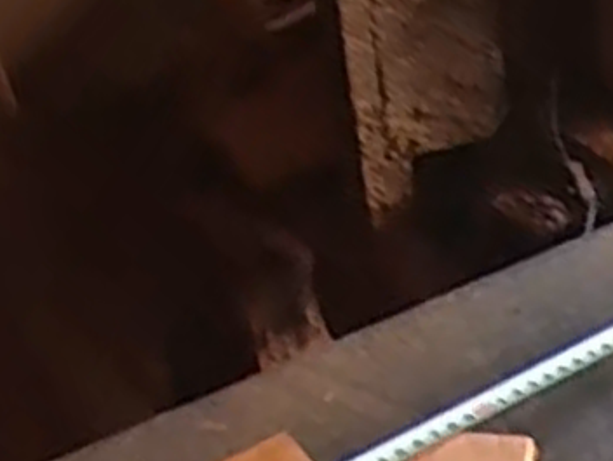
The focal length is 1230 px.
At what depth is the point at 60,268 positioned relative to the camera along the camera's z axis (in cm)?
157.6

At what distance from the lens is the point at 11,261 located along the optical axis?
1.54m

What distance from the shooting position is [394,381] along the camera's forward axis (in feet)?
2.13

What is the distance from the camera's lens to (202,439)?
2.055 feet

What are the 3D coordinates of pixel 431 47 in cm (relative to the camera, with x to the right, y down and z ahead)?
(9.1, -13.3, 89.8)

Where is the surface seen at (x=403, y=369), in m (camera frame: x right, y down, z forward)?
(0.052, 0.075, 0.657)

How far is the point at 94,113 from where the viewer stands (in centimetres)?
151.2

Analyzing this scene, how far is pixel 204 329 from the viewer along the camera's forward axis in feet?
5.43

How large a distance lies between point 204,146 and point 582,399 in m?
1.02

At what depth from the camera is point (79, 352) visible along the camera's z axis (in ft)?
5.29

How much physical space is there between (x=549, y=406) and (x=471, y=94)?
0.38 m

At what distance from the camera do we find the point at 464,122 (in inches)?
36.48

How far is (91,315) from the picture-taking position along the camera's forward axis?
5.281 ft

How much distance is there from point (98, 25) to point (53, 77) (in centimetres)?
8.0

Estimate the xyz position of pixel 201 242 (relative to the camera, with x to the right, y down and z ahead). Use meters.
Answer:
(-0.137, 0.017, 1.635)

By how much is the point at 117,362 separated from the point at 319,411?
1.04 meters

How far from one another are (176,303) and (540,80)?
0.80 m
